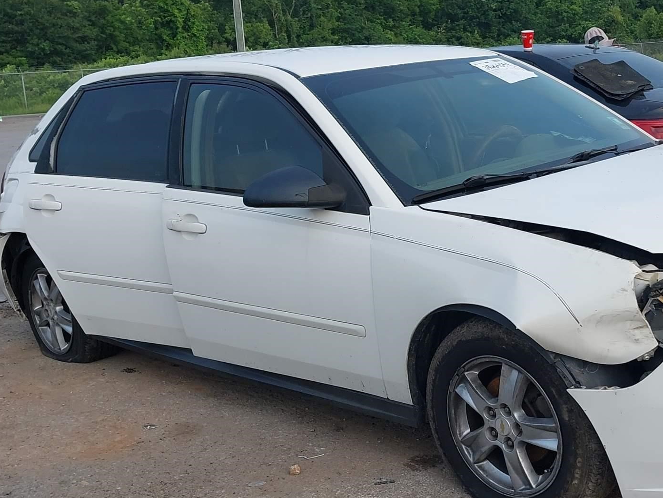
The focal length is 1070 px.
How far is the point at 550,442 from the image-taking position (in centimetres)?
357

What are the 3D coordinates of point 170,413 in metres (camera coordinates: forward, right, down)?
(5.38, -0.79, 0.81)

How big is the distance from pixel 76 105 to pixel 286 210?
2.16 metres

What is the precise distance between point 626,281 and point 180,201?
7.87 ft

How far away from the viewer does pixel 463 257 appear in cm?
374

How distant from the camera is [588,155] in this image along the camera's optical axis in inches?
180

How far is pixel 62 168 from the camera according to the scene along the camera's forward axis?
6019 millimetres

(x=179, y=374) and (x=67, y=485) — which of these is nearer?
(x=67, y=485)

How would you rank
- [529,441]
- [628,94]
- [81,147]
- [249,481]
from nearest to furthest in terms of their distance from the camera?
[529,441]
[249,481]
[81,147]
[628,94]

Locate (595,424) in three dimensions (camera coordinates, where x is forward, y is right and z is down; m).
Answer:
(3.37, 0.85, 0.56)

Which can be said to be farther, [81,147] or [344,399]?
[81,147]

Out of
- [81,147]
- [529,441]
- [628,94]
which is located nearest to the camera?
[529,441]

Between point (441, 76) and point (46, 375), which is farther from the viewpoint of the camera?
point (46, 375)

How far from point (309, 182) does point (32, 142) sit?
9.10ft

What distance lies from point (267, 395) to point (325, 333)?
1.24 meters

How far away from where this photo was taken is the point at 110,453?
4929mm

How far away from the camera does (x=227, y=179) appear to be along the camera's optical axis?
4.85 metres

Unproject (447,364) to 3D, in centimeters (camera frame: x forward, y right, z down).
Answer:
(383, 42, 42)

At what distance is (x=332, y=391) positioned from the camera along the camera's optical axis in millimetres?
4514

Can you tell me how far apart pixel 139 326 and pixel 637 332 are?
299 cm

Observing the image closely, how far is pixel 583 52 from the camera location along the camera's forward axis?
9.05m

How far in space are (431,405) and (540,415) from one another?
477 mm

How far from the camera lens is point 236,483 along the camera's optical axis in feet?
14.5
